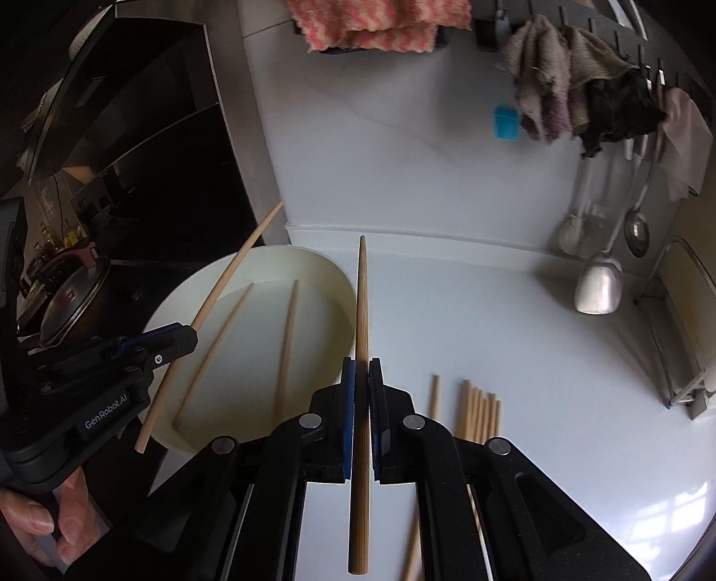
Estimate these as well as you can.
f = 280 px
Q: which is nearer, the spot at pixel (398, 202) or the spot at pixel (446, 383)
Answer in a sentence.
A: That's the spot at pixel (446, 383).
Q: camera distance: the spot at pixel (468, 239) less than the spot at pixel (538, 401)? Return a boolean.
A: false
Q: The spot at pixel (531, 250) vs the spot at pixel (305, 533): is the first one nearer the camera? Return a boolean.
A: false
